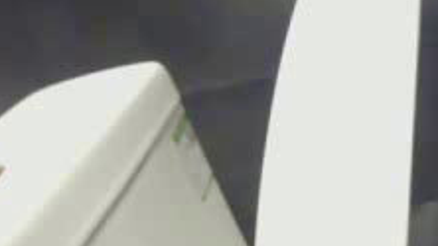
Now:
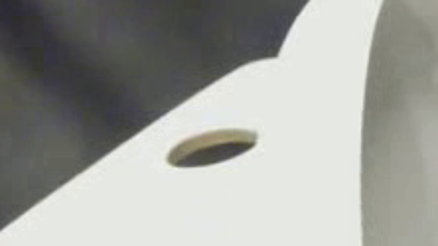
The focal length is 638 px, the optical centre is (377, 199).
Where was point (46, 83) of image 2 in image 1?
out of view
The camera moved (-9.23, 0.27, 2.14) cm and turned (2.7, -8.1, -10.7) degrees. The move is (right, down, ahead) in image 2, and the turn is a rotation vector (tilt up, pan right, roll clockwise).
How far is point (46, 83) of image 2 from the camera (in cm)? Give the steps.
In image 1: out of view, so can't triangulate
Depth by eye ≈ 93.0 cm
